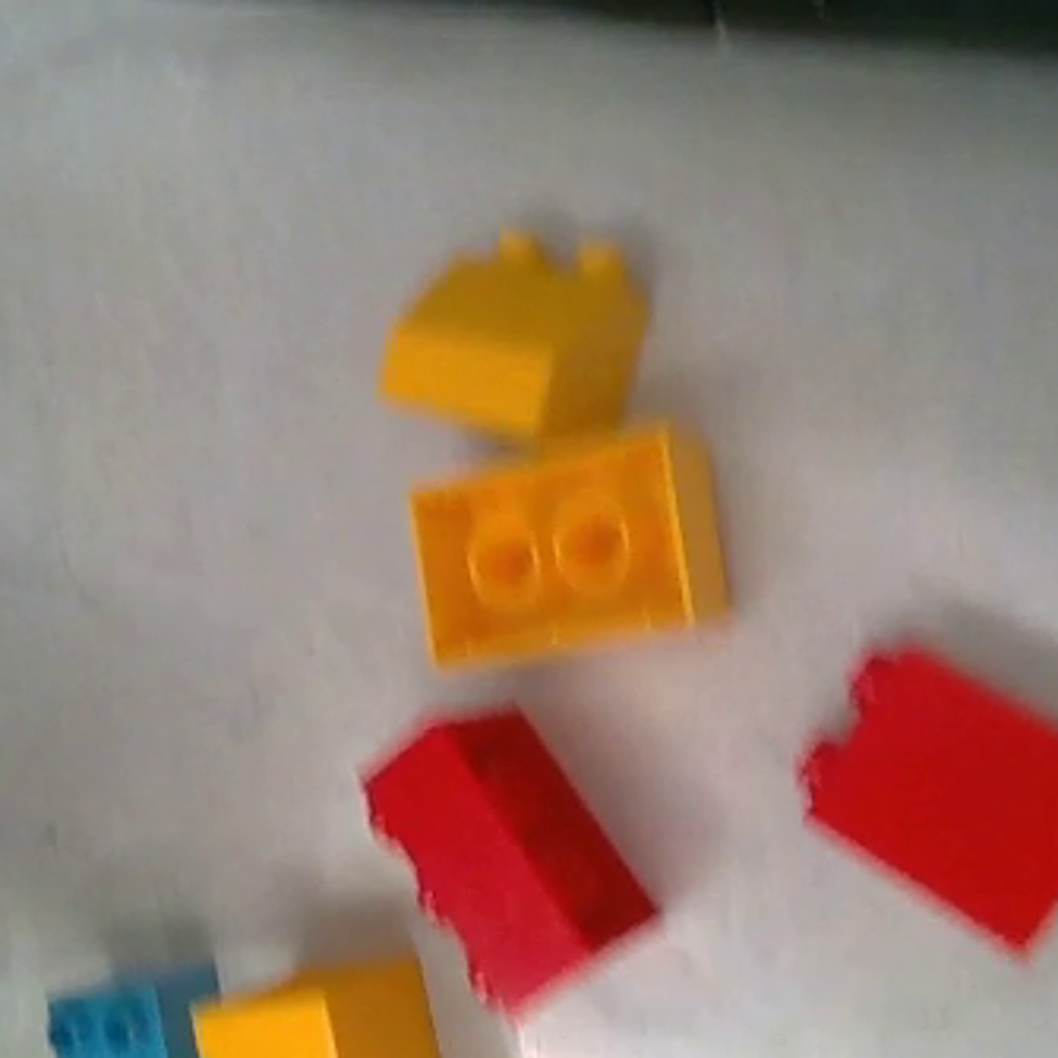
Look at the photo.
* **the yellow brick at <585, 544> tip-to-tip length:** 0.05 m.
* **3D distance between the yellow brick at <585, 544> and the blue lego at <124, 1040>:** 0.14 m.
* **the yellow brick at <585, 544> span across:** 0.03 m.
* **which farther the yellow brick at <585, 544> or the blue lego at <124, 1040>:** The blue lego.
